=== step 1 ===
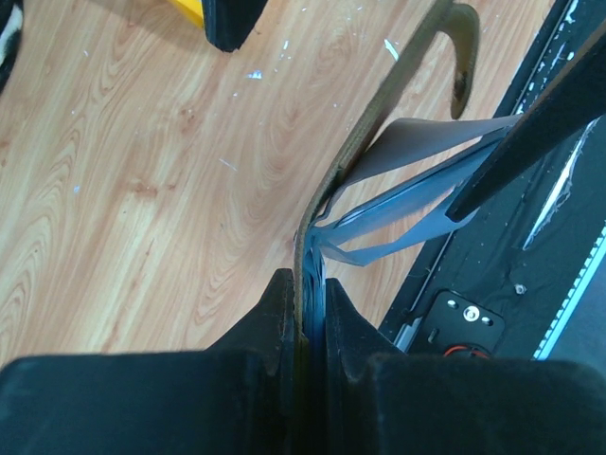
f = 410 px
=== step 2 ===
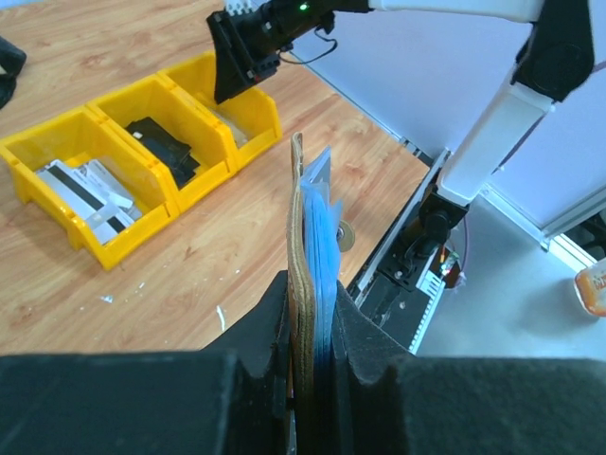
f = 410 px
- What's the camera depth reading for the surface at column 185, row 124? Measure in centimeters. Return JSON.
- {"result_cm": 61.7}
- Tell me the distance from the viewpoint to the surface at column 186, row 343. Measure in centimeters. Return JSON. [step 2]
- {"result_cm": 49.9}
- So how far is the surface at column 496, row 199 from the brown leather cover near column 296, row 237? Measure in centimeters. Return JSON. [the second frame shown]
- {"result_cm": 88.9}
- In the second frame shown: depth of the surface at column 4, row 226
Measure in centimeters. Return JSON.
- {"result_cm": 49.3}
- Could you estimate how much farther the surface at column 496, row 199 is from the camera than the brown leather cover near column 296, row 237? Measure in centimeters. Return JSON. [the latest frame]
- {"result_cm": 77.5}
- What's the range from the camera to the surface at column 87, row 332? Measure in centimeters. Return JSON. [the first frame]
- {"result_cm": 45.4}
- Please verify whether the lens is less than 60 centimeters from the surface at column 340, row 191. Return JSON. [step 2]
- {"result": false}
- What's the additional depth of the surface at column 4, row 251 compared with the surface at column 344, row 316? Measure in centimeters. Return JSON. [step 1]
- {"result_cm": 36.9}
